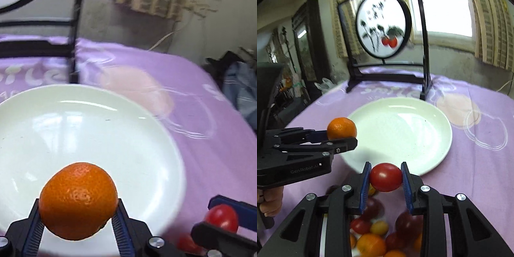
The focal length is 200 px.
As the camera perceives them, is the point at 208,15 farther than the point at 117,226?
Yes

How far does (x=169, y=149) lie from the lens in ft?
0.896

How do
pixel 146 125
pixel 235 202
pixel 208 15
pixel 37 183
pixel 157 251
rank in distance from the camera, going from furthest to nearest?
pixel 208 15 > pixel 146 125 > pixel 37 183 > pixel 235 202 > pixel 157 251

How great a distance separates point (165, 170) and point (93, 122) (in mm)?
126

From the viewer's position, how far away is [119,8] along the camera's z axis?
92.7 centimetres

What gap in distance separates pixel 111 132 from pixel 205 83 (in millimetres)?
392

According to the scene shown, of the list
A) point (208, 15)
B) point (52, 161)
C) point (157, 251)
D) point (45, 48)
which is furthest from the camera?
point (208, 15)

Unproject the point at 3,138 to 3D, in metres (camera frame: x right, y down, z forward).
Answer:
(-0.156, 0.010, 0.216)

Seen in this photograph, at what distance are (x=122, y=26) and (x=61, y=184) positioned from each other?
3.582 feet

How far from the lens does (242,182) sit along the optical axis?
320 millimetres

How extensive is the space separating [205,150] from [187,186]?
96mm

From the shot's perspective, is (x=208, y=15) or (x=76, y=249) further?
(x=208, y=15)

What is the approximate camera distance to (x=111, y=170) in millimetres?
245

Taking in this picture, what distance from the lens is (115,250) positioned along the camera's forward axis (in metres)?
0.149

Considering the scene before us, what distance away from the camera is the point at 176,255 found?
0.068m

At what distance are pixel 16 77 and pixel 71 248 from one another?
31.6 cm

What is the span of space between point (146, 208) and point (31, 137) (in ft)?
0.559

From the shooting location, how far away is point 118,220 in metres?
0.097

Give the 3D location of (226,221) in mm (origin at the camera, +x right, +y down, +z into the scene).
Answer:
(68, 56, 110)

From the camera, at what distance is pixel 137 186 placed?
23.9cm

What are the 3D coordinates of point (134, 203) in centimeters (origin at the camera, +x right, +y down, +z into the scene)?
(1.0, 8.5, 22.0)

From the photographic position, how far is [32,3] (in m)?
0.754

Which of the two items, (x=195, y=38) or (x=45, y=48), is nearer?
(x=45, y=48)
